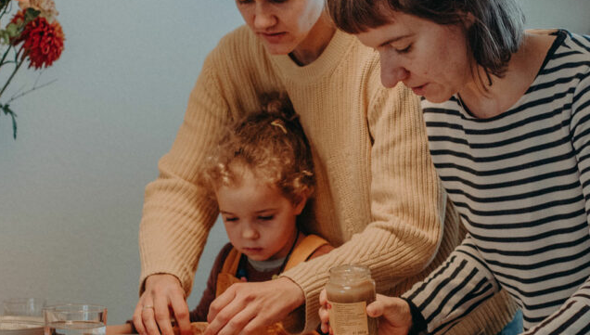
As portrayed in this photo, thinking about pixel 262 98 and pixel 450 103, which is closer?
pixel 450 103

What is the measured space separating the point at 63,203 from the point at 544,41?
3.83ft

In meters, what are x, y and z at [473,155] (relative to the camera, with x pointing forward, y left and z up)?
(1.48, -0.23, 0.02)

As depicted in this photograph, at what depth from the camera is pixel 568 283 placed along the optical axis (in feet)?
4.71

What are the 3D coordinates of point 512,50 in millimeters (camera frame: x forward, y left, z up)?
(1412, -272, 147)

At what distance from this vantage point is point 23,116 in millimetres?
2204

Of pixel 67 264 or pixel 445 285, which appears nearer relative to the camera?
pixel 445 285

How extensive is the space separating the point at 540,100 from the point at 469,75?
0.09 metres

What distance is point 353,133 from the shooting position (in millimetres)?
1796

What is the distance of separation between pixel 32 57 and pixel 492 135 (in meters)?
0.81

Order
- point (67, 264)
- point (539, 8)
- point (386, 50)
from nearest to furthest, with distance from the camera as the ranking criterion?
point (386, 50) < point (67, 264) < point (539, 8)

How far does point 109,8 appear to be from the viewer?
234 centimetres

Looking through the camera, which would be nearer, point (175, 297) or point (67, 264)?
point (175, 297)

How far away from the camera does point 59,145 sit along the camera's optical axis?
2.27m

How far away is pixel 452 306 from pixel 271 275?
48 cm

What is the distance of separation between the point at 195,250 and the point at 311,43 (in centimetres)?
39

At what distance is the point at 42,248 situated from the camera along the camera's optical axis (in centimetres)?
225

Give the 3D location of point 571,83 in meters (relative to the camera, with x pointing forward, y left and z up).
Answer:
(1.38, -0.34, 0.10)

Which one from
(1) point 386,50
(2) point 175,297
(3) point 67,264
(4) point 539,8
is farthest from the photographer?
(4) point 539,8

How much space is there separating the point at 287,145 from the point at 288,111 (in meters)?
0.11

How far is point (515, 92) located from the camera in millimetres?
1430

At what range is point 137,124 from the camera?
7.90 feet

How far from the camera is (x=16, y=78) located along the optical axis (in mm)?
2178
